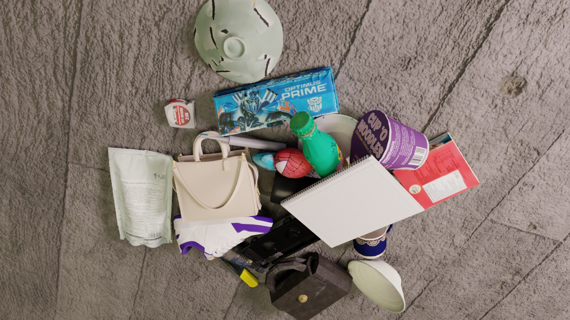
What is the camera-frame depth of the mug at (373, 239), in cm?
101.0
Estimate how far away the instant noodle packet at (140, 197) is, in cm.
98.8
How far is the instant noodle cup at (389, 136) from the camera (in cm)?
84.3
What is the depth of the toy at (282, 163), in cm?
88.0
